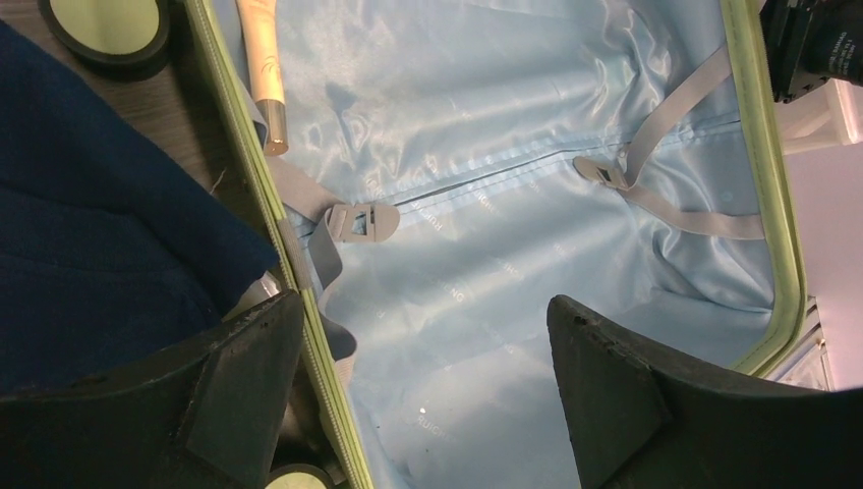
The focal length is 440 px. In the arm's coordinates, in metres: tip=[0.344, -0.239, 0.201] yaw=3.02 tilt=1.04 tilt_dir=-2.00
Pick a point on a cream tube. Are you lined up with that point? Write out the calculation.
Cream tube: at (262, 71)
Spot straight below the gripper: (323, 294)
Error right in the picture ≈ -0.041 m
Error up in the picture ≈ 0.135 m
Picture right, in the arm's axes = (cos(yaw), sin(yaw)) = (cos(3.02), sin(3.02)) = (-0.993, 0.121)
Picture up, in the arm's axes = (-sin(yaw), cos(yaw)) = (-0.121, -0.993)
Move = error right × picture right + error up × picture up = -0.041 × (-0.993, 0.121) + 0.135 × (-0.121, -0.993) = (0.024, -0.139) m
Target = tip + move = (0.344, -0.239) + (0.024, -0.139) = (0.368, -0.378) m
Distance to move = √(0.024² + (-0.139)²) = 0.141 m
Lined up (within 0.02 m)? 0.141 ≥ 0.02, so no
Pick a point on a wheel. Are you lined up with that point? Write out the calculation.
Wheel: at (108, 25)
Spot straight below the gripper: (323, 294)
Error right in the picture ≈ -0.116 m
Error up in the picture ≈ 0.137 m
Picture right, in the arm's axes = (cos(yaw), sin(yaw)) = (cos(3.02), sin(3.02)) = (-0.993, 0.121)
Picture up, in the arm's axes = (-sin(yaw), cos(yaw)) = (-0.121, -0.993)
Move = error right × picture right + error up × picture up = -0.116 × (-0.993, 0.121) + 0.137 × (-0.121, -0.993) = (0.099, -0.150) m
Target = tip + move = (0.344, -0.239) + (0.099, -0.150) = (0.443, -0.389) m
Distance to move = √(0.099² + (-0.150)²) = 0.180 m
Lined up (within 0.02 m)? 0.180 ≥ 0.02, so no
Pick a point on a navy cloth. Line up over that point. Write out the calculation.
Navy cloth: at (82, 223)
Spot straight below the gripper: (323, 294)
Error right in the picture ≈ -0.109 m
Error up in the picture ≈ 0.028 m
Picture right, in the arm's axes = (cos(yaw), sin(yaw)) = (cos(3.02), sin(3.02)) = (-0.993, 0.121)
Picture up, in the arm's axes = (-sin(yaw), cos(yaw)) = (-0.121, -0.993)
Move = error right × picture right + error up × picture up = -0.109 × (-0.993, 0.121) + 0.028 × (-0.121, -0.993) = (0.105, -0.041) m
Target = tip + move = (0.344, -0.239) + (0.105, -0.041) = (0.449, -0.280) m
Distance to move = √(0.105² + (-0.041)²) = 0.113 m
Lined up before moving (within 0.02 m)? 0.113 ≥ 0.02, so no
